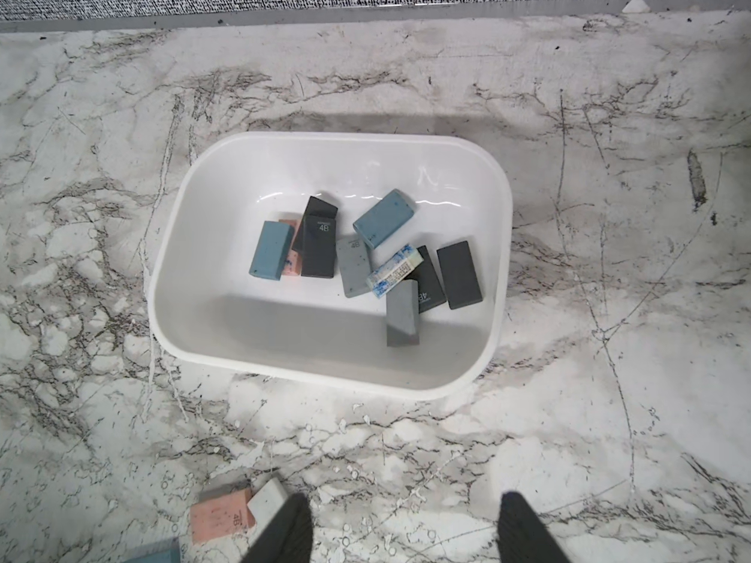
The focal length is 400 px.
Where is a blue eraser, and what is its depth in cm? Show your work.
Pixel: (392, 211)
Endpoints: (362, 237), (406, 200)
Size in the image = √((406 - 362)² + (237 - 200)²) = 57 px
True size ≈ 4.6 cm
Distance = focal length × true size / size in the image = 400 × 4.6 / 57 = 32.3 cm
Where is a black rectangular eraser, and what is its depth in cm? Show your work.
Pixel: (455, 259)
Endpoints: (451, 245), (466, 305)
Size in the image = √((466 - 451)² + (305 - 245)²) = 62 px
True size ≈ 4.5 cm
Distance = focal length × true size / size in the image = 400 × 4.5 / 62 = 29.0 cm
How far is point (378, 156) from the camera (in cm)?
30.0
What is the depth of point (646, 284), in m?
0.290
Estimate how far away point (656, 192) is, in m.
0.307
